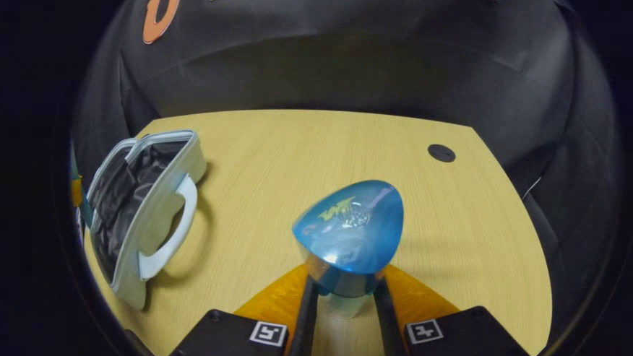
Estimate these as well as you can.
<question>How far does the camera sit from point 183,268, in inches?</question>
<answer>Maybe 8.5 inches.</answer>
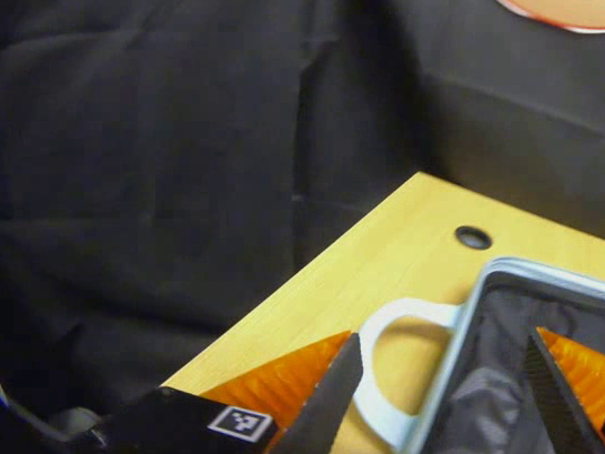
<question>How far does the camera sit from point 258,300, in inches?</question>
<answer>Maybe 30.7 inches.</answer>
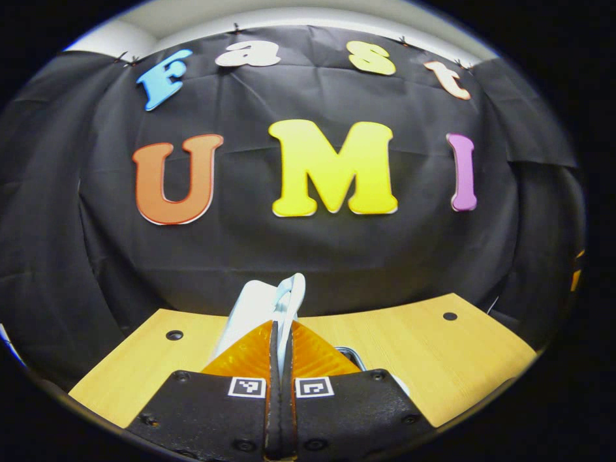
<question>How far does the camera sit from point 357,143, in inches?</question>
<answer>Maybe 20.7 inches.</answer>
